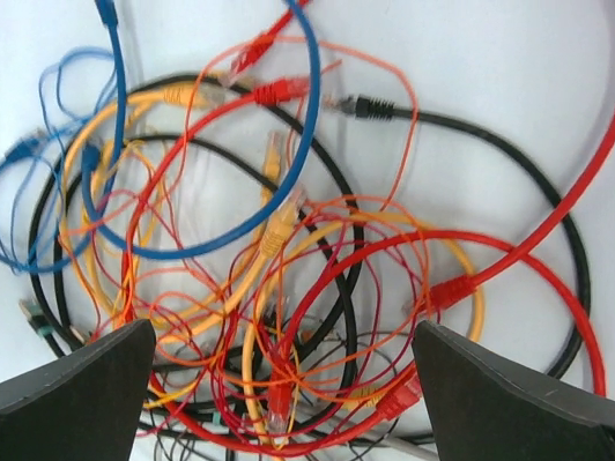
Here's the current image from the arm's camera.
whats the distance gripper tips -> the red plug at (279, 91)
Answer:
18.9cm
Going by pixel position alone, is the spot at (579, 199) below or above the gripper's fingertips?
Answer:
above
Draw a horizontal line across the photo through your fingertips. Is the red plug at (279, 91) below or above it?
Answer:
above
